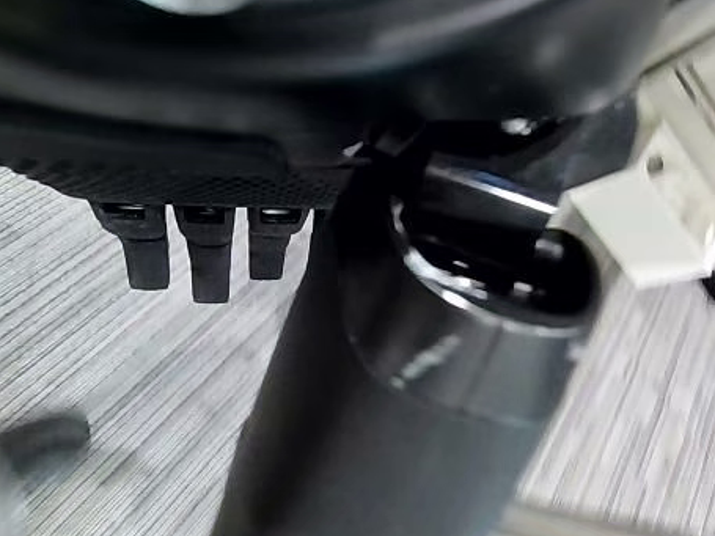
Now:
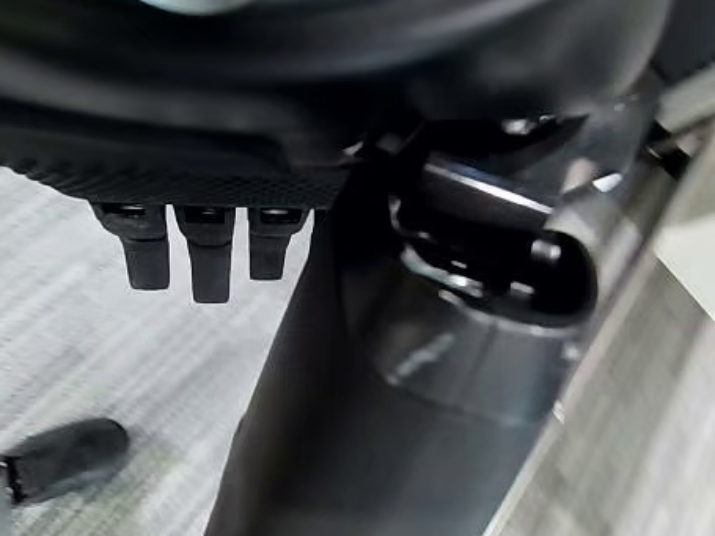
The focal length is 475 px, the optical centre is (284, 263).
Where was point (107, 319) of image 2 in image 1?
[48, 215]
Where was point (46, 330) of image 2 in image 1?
out of view
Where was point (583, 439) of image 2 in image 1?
hidden
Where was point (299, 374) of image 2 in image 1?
on the gripper
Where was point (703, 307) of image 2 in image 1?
[618, 257]
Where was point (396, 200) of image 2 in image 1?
on the gripper
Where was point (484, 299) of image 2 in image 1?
on the gripper
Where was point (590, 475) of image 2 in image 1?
hidden
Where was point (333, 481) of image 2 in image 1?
moved
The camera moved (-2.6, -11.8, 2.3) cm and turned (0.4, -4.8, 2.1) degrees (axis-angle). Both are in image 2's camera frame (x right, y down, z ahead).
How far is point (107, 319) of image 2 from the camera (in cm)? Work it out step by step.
Same point in image 1: (48, 215)
Lens distortion: small
Without the rotation = (48, 215) rotated by (-0.4, 4.8, -2.1) degrees = (94, 228)
Shift in y = 228 - 319 = -91 px
Pixels from centre = 228 - 263 = -35 px
Depth = (focal length * move down - pixels from centre * move ahead) / shift = (475 * (-11.8) - (-35) * 2.3) / (-91) = (-5605 - (-80.5)) / (-91) = -5524.5 / (-91) = 60.7 cm
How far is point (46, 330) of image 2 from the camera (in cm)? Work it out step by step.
Same point in image 1: out of view, so can't triangulate
Depth ≈ 59.0 cm
